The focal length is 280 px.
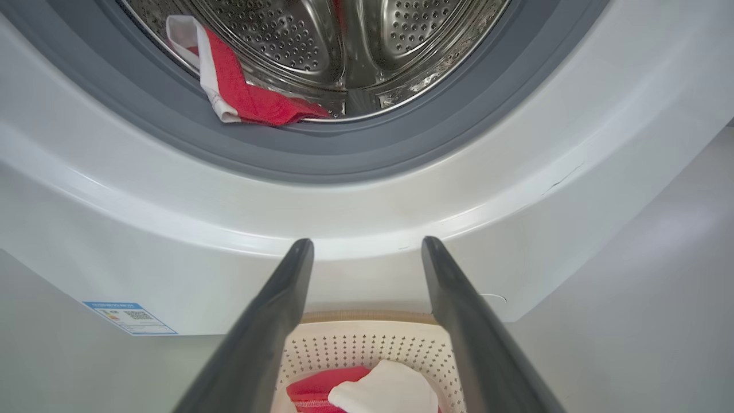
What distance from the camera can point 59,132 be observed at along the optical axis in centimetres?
17.6

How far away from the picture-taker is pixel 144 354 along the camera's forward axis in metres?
0.41

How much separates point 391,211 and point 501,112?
0.12 meters

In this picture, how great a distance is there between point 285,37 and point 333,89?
4.44 inches

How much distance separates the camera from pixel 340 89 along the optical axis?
511 millimetres

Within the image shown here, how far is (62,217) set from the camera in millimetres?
210

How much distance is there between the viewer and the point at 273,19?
44.0 centimetres

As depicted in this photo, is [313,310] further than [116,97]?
Yes

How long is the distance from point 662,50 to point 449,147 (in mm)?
139

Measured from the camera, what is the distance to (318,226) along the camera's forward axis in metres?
0.26

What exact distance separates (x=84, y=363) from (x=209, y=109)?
1.530ft

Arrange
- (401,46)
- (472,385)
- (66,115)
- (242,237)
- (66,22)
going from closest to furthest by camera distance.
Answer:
(472,385), (66,22), (66,115), (242,237), (401,46)

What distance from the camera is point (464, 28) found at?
43.5 cm

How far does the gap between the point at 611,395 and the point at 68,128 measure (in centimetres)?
70.1

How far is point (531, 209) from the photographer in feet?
0.78

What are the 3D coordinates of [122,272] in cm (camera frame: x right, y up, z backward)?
(-24.6, -5.0, -27.2)

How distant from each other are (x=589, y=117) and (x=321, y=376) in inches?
16.18

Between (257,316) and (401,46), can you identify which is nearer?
(257,316)

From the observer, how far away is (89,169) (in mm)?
199

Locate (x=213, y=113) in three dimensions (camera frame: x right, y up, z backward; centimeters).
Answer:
(-11.9, 8.4, -21.1)

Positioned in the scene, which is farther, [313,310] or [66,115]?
[313,310]

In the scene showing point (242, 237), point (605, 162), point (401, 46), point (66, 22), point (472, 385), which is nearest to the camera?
point (472, 385)

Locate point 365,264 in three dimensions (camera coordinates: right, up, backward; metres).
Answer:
(-0.003, -0.043, -0.284)
